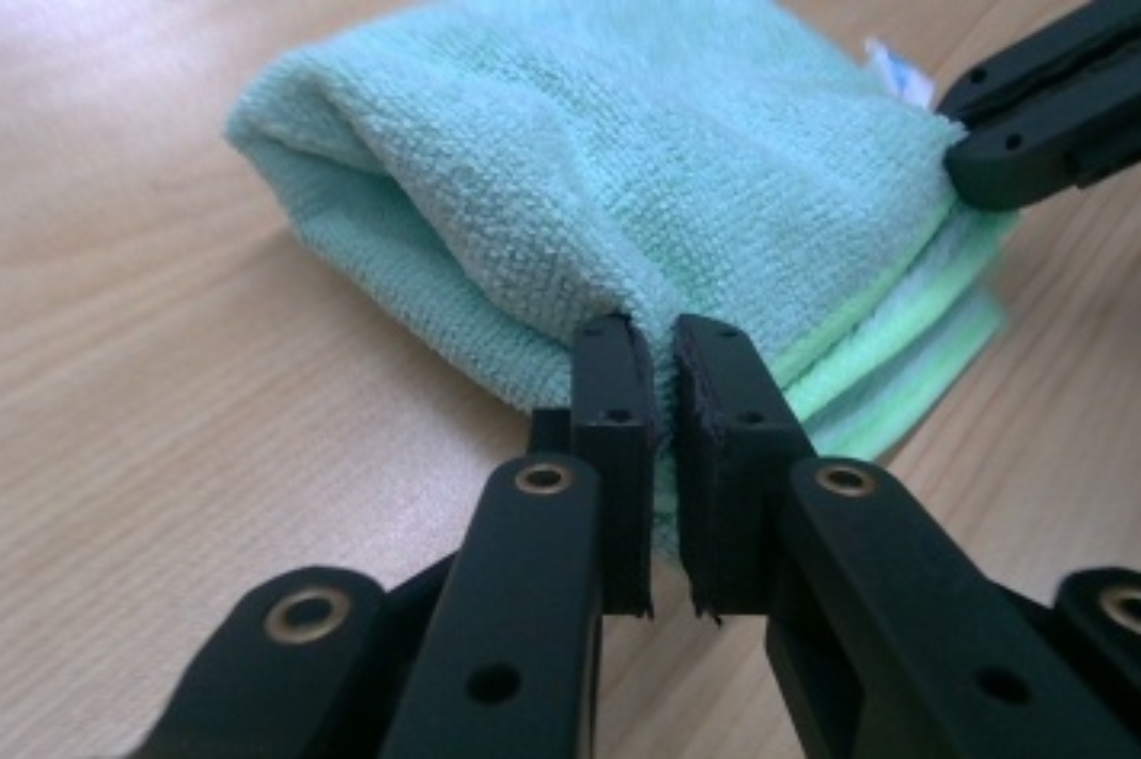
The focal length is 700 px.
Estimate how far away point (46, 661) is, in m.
0.109
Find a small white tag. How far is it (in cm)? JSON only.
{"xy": [895, 68], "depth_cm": 20.2}
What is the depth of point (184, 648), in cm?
11.2
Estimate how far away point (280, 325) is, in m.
0.140
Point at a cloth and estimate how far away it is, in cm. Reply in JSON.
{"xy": [549, 164], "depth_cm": 10.9}
